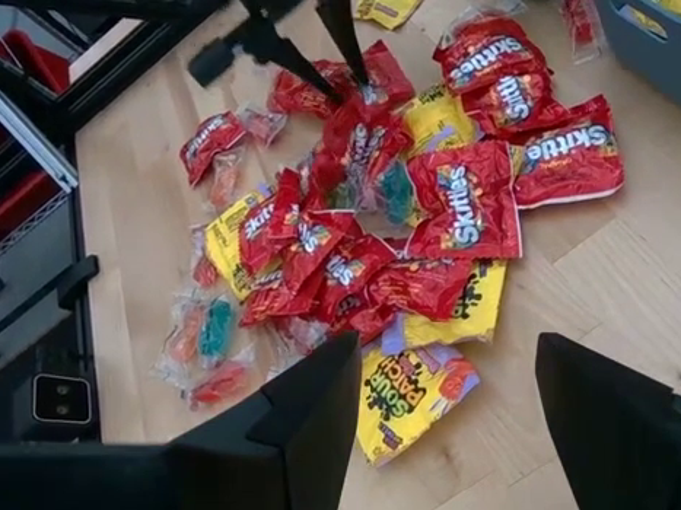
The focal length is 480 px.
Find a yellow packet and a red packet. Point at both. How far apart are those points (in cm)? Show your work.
Yellow packet: pixel (423, 379), depth ≈ 27.6 cm
Red packet: pixel (572, 172), depth ≈ 29.4 cm
Difference in the image plane ≈ 15.5 cm
Depth difference = 29.4 - 27.6 = 1.8 cm
Straight-line distance = √(difference in the image plane² + depth difference²) = √(15.5² + 1.8²) = 15.6 cm
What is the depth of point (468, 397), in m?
0.28
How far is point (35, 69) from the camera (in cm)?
143.4
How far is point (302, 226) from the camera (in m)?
0.34
